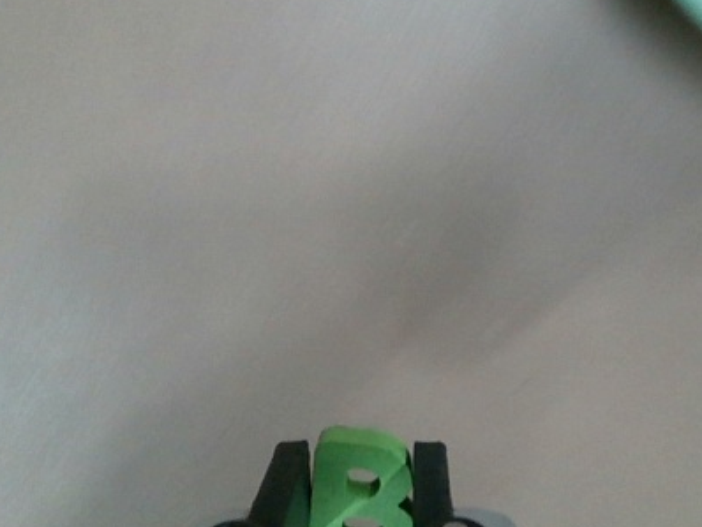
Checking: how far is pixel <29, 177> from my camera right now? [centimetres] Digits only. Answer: 20.4
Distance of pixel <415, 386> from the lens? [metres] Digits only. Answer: 0.218
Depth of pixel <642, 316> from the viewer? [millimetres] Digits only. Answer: 213
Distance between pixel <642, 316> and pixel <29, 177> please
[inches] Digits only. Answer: 7.5
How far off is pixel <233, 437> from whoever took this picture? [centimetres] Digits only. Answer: 22.1
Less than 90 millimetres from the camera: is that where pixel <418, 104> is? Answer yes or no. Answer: no
